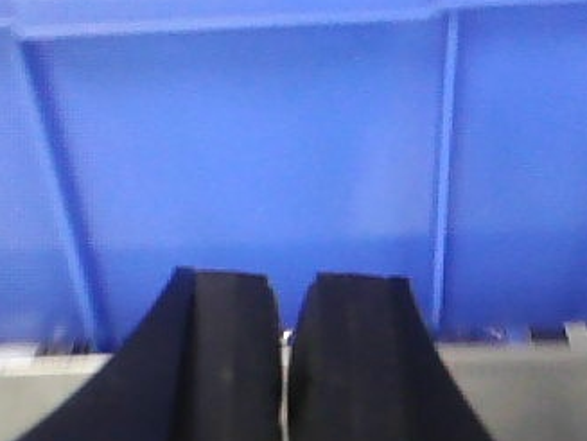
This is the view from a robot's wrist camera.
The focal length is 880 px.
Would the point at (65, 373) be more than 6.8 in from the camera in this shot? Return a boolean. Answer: True
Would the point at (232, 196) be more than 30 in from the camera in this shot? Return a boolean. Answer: False
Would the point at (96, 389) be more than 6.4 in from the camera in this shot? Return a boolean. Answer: False
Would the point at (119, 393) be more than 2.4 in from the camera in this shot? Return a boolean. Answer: True
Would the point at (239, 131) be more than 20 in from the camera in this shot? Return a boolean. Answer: False
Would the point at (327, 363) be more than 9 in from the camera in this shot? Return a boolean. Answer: False
